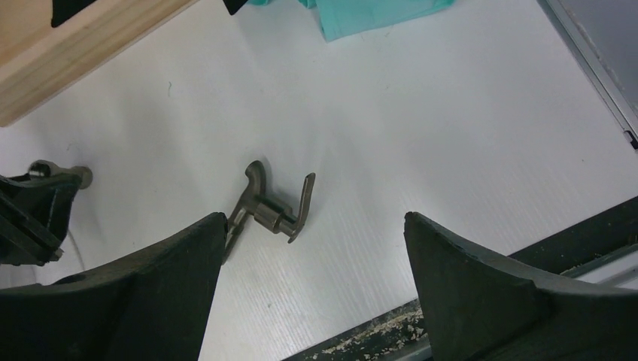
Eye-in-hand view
Hey, is the lever at pixel <271, 212> within 30 centimeters of your fingertips right now?
Yes.
